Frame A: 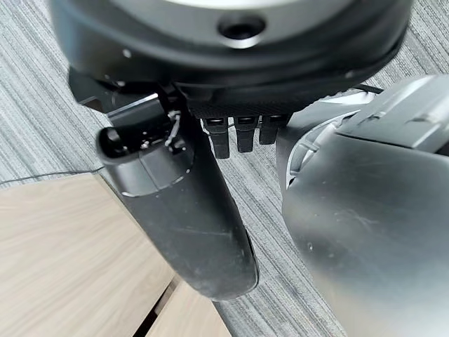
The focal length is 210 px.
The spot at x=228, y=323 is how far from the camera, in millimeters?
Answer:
I'd say 685 mm.
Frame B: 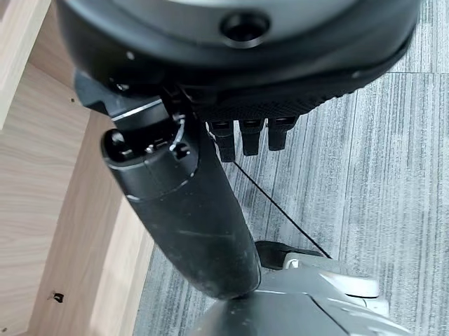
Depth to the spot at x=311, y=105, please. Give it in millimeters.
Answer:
Roughly 64 mm from the viewpoint.
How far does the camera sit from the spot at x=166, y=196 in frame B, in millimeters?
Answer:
67 mm or so.
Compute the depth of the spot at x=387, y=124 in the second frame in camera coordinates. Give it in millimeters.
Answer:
About 501 mm from the camera.
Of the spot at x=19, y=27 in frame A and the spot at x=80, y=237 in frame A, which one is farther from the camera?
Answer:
The spot at x=19, y=27 in frame A, I'd say.
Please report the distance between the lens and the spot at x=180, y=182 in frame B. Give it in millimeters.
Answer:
Around 66 mm.
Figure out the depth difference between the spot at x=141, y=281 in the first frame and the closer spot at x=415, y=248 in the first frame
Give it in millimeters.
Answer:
505 mm more distance.
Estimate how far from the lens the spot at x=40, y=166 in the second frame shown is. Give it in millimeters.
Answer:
Approximately 544 mm.
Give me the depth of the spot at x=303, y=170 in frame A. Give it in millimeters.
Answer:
Its depth is about 88 mm.
